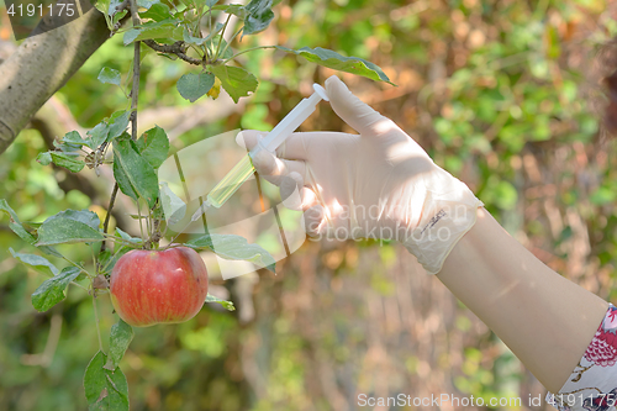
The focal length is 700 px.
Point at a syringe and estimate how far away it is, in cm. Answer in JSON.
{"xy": [263, 143], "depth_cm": 55.7}
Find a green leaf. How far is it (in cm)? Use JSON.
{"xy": [339, 62], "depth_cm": 45.0}
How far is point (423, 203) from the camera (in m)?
0.645
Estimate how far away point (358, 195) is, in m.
0.659
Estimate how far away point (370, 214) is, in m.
0.656
